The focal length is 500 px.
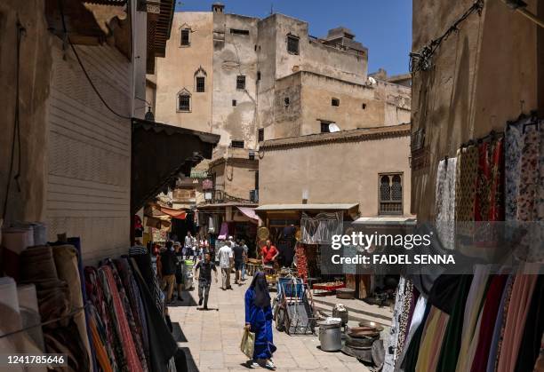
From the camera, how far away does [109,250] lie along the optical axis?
457 centimetres

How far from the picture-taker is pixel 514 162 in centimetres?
350

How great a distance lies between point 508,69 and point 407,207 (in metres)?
13.1

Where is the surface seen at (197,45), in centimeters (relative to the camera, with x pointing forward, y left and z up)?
(3619, 533, 1009)

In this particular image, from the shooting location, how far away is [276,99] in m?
32.3

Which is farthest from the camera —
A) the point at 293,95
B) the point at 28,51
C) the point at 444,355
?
the point at 293,95

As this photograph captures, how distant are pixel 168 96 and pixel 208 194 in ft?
37.5

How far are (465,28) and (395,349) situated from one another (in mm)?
3343

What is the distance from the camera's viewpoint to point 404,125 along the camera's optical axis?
16.8 meters

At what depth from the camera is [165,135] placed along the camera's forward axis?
238 inches

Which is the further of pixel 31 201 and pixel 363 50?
pixel 363 50

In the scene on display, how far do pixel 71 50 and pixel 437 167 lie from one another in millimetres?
4072

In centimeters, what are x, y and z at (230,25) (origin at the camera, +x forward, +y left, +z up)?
(3612, 296, 1154)

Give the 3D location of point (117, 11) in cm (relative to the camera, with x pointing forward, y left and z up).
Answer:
(345, 105, 120)

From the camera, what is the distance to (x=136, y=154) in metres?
5.87

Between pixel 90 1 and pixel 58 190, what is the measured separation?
47.7 inches

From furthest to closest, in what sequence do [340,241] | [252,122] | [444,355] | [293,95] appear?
[252,122] > [293,95] > [340,241] > [444,355]

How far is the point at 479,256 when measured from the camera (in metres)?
3.99

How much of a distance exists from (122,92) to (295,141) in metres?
15.4

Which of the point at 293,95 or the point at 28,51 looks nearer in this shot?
the point at 28,51

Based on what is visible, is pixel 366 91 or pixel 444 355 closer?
pixel 444 355

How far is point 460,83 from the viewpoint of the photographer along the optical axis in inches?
202

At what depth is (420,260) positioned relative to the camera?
4.65 metres
